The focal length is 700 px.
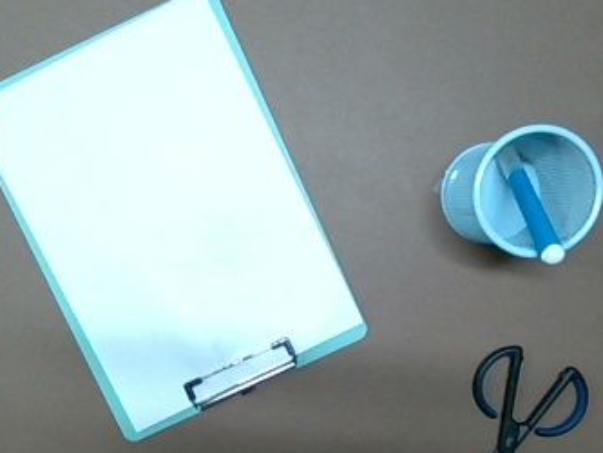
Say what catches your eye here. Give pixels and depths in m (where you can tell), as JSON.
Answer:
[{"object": "scissors", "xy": [509, 419], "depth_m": 0.576}, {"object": "blue marker", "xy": [529, 207], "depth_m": 0.504}, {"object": "blue mesh cup", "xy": [469, 198]}]

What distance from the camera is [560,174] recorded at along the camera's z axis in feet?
1.728

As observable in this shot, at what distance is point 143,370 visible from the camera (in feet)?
1.855

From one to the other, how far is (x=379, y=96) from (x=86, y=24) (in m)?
0.240

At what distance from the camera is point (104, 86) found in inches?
22.28

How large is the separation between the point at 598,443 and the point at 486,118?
0.942ft

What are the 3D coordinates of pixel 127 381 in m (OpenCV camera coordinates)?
(-0.144, 0.128, 0.565)

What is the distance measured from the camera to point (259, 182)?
571 millimetres

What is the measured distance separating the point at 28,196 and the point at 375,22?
311 millimetres

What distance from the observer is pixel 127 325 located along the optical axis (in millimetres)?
565

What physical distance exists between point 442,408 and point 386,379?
54mm

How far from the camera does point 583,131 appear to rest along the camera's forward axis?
0.585 metres

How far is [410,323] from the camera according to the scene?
57.8cm

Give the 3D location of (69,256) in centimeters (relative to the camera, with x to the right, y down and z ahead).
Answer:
(-18.9, 2.5, 56.4)

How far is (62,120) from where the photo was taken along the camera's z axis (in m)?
0.564
